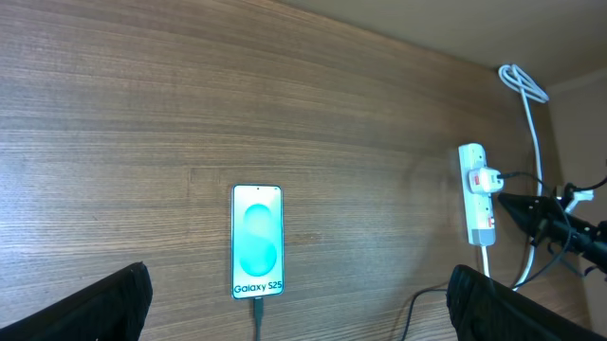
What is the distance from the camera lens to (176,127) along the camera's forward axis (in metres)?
0.391

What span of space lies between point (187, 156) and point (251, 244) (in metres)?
0.141

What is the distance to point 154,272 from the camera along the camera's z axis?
1.154 feet

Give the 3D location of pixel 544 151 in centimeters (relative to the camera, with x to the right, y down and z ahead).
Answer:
(62.8, -5.3, 79.4)

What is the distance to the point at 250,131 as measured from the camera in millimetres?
436

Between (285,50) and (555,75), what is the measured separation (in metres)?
0.752

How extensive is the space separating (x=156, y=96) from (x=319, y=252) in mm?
306

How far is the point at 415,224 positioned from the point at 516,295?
0.502 m

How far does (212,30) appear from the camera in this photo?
43.6cm

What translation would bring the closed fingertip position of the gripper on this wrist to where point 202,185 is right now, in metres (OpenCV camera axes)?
(-0.129, -0.016, 0.298)

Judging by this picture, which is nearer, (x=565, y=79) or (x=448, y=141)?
(x=448, y=141)

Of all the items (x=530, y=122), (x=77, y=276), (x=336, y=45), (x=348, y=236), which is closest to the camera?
(x=77, y=276)

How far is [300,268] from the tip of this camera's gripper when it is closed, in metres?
0.354

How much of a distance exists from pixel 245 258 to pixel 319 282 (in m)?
0.119

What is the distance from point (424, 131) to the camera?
600mm

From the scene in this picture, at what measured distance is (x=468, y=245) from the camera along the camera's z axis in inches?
23.67

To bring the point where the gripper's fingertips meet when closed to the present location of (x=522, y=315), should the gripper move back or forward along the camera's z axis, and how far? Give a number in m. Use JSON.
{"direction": "back", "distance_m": 0.029}

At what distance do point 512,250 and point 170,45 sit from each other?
0.760 m

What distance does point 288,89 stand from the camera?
47.6 cm

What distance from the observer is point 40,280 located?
30.5 centimetres

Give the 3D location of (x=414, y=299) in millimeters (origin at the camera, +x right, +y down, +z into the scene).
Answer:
(187, 218, 518)

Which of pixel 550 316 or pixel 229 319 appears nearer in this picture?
pixel 550 316

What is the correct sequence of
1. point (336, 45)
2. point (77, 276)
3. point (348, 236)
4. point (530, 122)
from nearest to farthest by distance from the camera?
point (77, 276)
point (348, 236)
point (336, 45)
point (530, 122)

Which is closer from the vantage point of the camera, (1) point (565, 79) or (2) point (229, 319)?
(2) point (229, 319)

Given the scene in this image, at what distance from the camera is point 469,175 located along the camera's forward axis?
61.1 centimetres

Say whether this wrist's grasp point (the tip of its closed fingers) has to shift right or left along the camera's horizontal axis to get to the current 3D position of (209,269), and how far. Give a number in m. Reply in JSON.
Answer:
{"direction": "left", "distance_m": 0.117}

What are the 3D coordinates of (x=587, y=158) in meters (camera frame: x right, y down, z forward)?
(0.712, -0.032, 0.765)
